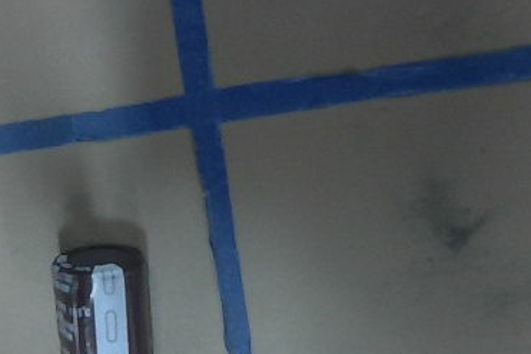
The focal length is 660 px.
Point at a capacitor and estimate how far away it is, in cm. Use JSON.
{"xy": [100, 281], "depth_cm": 20.4}
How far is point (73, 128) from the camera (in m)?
0.220
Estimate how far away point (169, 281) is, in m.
0.234
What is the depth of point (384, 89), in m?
0.214
